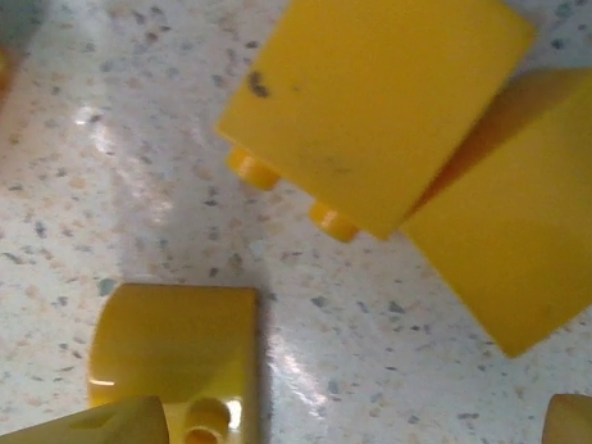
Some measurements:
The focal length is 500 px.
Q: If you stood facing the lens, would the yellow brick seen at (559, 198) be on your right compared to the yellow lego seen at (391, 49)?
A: No
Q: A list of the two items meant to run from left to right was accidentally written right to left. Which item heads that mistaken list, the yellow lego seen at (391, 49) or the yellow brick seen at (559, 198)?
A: The yellow brick
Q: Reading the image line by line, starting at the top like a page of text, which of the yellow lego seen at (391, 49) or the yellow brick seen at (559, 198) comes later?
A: The yellow brick
